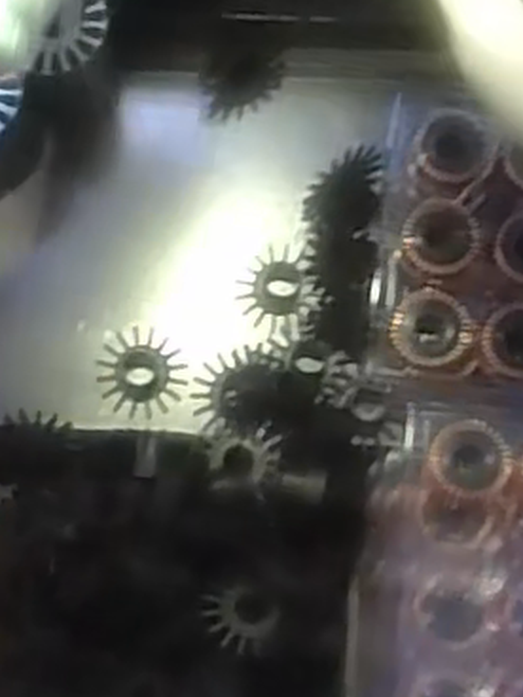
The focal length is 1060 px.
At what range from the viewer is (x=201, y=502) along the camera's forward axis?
21.42 inches

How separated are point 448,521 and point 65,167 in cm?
28.0

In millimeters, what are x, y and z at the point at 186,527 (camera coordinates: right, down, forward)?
(-39, 93, 548)

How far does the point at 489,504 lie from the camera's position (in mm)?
535

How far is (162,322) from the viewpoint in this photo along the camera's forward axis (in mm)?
587

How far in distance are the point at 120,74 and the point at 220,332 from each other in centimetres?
15.5

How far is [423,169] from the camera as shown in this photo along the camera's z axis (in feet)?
1.854

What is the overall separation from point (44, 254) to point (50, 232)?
0.046 feet

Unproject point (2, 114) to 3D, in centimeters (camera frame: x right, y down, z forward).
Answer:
(-12.7, -11.5, 51.0)

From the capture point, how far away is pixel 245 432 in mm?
561

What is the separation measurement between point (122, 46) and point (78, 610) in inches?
12.24

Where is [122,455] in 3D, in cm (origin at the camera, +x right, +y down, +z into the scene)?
(-7.5, 5.7, 56.1)

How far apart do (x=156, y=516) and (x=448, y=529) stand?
0.147 metres

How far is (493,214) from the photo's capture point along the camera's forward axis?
54.3 centimetres

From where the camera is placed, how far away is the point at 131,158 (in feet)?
1.970

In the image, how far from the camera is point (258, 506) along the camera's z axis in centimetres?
54.1

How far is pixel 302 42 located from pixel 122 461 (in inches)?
9.87

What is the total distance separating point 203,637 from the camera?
22.22 inches
